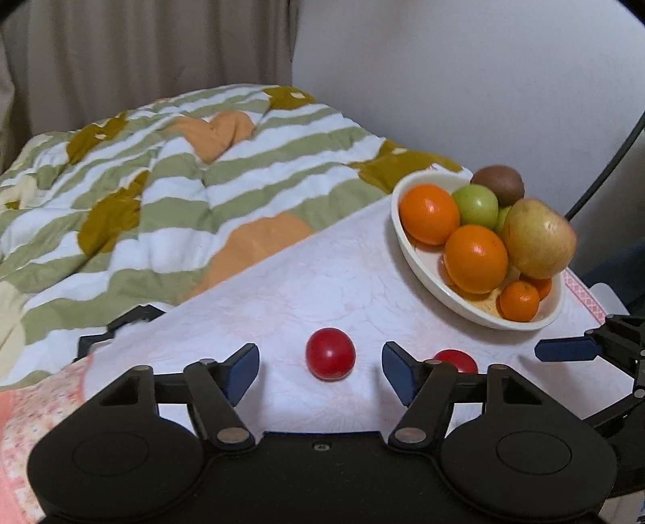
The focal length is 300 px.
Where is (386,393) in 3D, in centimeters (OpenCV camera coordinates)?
(4.2, 7.4, 18.7)

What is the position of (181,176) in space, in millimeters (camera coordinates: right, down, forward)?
(-271, -201, 511)

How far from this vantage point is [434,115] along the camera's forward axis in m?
0.744

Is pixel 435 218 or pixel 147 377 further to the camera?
pixel 435 218

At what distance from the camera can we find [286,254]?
0.277 meters

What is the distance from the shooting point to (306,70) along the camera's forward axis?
100.2cm

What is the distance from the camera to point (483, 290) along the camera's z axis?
21.8 cm

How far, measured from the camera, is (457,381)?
9.1 cm

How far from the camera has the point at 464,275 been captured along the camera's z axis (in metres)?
0.214

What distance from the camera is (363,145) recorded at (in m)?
0.702

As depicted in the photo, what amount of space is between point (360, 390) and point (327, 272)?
3.82 inches

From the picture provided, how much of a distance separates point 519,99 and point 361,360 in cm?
75.3

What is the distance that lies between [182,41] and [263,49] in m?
0.364

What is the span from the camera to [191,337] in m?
0.192

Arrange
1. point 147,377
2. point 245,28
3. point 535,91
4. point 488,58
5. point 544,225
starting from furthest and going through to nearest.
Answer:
1. point 245,28
2. point 488,58
3. point 535,91
4. point 544,225
5. point 147,377

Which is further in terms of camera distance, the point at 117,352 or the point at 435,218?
the point at 435,218

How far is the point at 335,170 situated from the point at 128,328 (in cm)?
45.6
